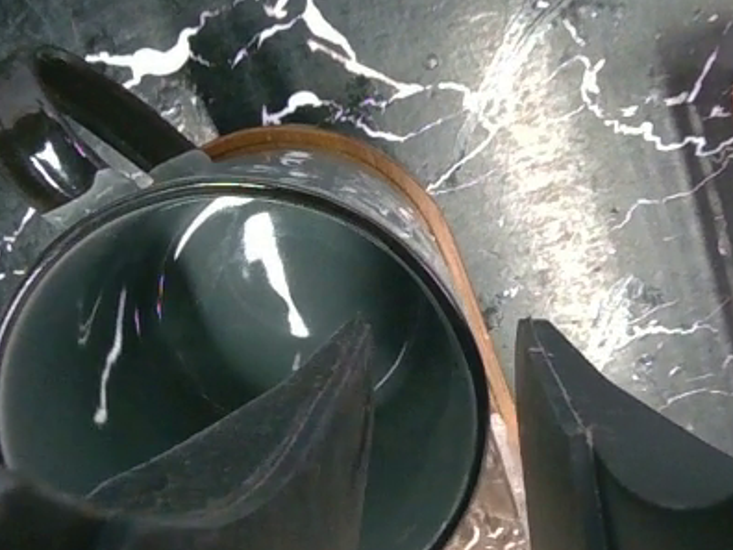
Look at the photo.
Q1. If you stretched a string from the spot at pixel (291, 467) straight to the spot at pixel (385, 106), how long would it be? Use inches. Format: JSON
A1. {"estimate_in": 7.0}

Q2. Guess how far the spot at pixel (689, 315) is from the lens. Use inches. Format: JSON
A2. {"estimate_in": 10.3}

Q3. Between the spot at pixel (291, 467) and the spot at pixel (154, 321), which is further from where the shot was taken? Format: JSON
A3. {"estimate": "spot at pixel (154, 321)"}

Q4. Please compute the straight-line distance between the spot at pixel (6, 237) and the spot at pixel (689, 315). Use inches. Format: JSON
A4. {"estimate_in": 8.7}

Q5. What's the 3D distance the spot at pixel (361, 52) to the spot at pixel (154, 321)? Use inches. Format: JSON
A5. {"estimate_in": 4.2}

